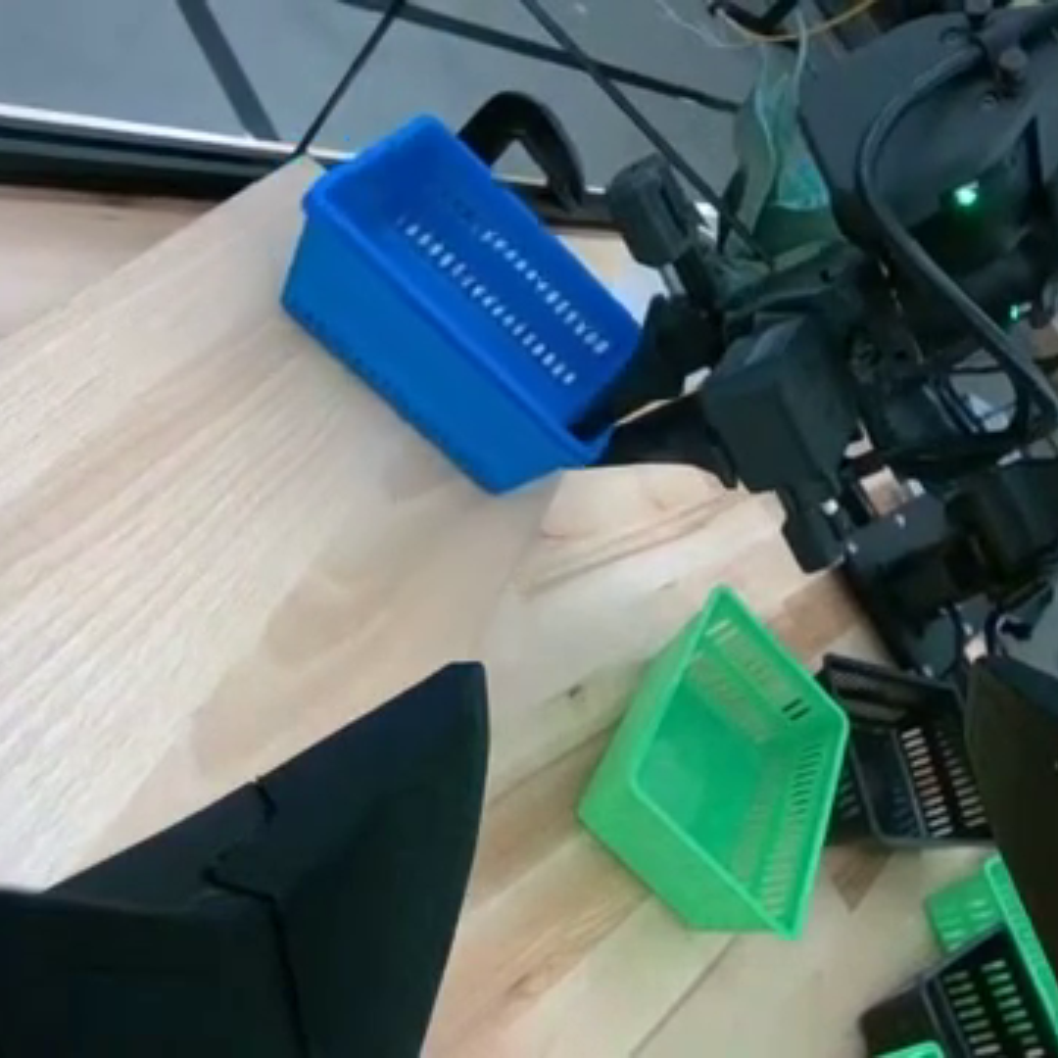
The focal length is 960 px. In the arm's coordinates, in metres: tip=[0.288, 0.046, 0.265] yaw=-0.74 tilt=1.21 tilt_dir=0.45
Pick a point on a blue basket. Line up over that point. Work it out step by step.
Blue basket: pixel (465, 251)
Spot straight below the gripper: (34, 1046)
Offset right in the image ≈ 0.049 m
Offset up in the image ≈ 0.355 m
Image right, in the arm's axes = (cos(yaw), sin(yaw)) = (cos(-0.74), sin(-0.74)) = (0.738, -0.674)
Image up, in the arm's axes = (-sin(yaw), cos(yaw)) = (0.674, 0.738)
Move = offset right × image right + offset up × image up = 0.049 × (0.738, -0.674) + 0.355 × (0.674, 0.738) = (0.275, 0.229) m
Goal = tip + move = (0.288, 0.046) + (0.275, 0.229) = (0.563, 0.275) m
Length of the move = √(0.275² + 0.229²) = 0.358 m
Lined up before moving (within 0.02 m)? 0.358 ≥ 0.02, so no
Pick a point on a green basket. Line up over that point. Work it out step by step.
Green basket: pixel (706, 803)
Spot straight below the gripper: (34, 1046)
Offset right in the image ≈ 0.289 m
Offset up in the image ≈ 0.167 m
Image right, in the arm's axes = (cos(yaw), sin(yaw)) = (cos(-0.74), sin(-0.74)) = (0.738, -0.674)
Image up, in the arm's axes = (-sin(yaw), cos(yaw)) = (0.674, 0.738)
Move = offset right × image right + offset up × image up = 0.289 × (0.738, -0.674) + 0.167 × (0.674, 0.738) = (0.326, -0.072) m
Goal = tip + move = (0.288, 0.046) + (0.326, -0.072) = (0.614, -0.026) m
Length of the move = √(0.326² + (-0.072)²) = 0.334 m
Lined up before moving (within 0.02 m)? 0.334 ≥ 0.02, so no
